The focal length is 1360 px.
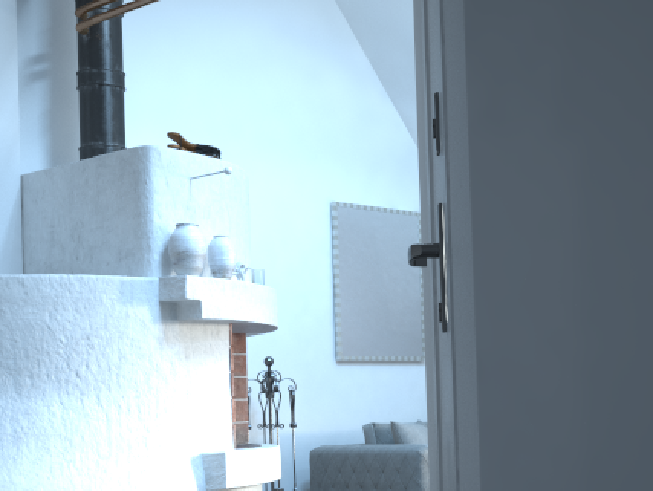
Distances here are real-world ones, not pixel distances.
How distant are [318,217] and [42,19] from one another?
2.52m

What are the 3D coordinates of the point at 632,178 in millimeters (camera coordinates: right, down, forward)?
(324, -72, 1429)

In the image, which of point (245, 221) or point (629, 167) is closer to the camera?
point (629, 167)

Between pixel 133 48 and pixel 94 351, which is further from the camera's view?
pixel 133 48

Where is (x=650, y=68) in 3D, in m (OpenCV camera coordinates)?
(0.34, -0.19, 1.42)

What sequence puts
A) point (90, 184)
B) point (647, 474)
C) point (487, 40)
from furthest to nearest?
point (90, 184), point (487, 40), point (647, 474)

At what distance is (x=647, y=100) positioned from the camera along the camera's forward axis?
142cm

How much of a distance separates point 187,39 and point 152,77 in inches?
17.0

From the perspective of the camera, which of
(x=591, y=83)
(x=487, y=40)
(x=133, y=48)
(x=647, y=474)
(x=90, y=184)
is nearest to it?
(x=647, y=474)

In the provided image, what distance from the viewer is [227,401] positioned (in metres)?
7.61

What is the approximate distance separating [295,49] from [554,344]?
8.81m

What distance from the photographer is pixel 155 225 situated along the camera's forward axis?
738 centimetres

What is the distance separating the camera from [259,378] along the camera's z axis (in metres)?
9.56

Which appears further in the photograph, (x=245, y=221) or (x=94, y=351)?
(x=245, y=221)

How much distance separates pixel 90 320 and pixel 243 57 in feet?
10.8

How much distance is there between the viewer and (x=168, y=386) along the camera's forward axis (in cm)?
727

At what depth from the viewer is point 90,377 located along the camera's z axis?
7.01 meters

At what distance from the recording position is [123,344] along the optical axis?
7.13 metres

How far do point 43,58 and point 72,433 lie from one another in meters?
2.79

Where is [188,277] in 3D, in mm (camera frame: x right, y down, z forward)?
(-719, 173, 7220)

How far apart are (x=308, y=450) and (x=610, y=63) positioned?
8.52m

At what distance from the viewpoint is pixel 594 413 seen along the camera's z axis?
4.73 ft

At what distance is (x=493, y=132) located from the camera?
5.16ft
